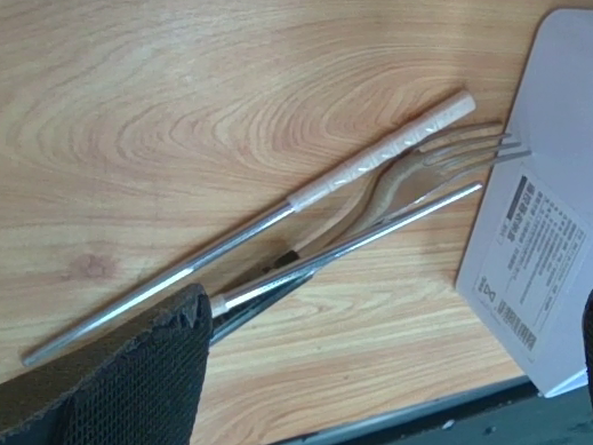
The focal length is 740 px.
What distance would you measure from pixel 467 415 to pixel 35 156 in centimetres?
29.7

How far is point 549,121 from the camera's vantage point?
278mm

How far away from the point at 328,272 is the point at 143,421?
19.7cm

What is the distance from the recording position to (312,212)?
0.284 meters

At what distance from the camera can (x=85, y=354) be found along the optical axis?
0.363 ft

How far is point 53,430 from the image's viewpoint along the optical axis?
8.6 cm

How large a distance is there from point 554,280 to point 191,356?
0.621 feet

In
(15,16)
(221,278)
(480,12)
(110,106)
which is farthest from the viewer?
(221,278)

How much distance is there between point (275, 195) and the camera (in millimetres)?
273

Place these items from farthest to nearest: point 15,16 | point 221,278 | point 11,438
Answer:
point 221,278, point 15,16, point 11,438

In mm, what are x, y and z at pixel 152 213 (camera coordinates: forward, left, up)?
(255, 47, 3)

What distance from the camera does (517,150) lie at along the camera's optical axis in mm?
296

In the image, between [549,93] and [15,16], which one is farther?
[549,93]

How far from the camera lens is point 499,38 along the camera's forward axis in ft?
0.898

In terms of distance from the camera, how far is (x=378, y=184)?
289 millimetres

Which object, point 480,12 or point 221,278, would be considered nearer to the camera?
point 480,12

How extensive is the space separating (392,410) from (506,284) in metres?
0.112

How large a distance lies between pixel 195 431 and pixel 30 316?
0.336 ft

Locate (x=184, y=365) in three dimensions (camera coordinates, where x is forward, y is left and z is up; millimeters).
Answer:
(135, 19, -25)

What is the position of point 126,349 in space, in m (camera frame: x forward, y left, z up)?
(0.109, 0.023, -0.018)

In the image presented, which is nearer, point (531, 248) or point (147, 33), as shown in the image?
point (147, 33)

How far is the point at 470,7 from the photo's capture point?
10.25 inches

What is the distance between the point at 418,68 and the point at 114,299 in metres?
0.135
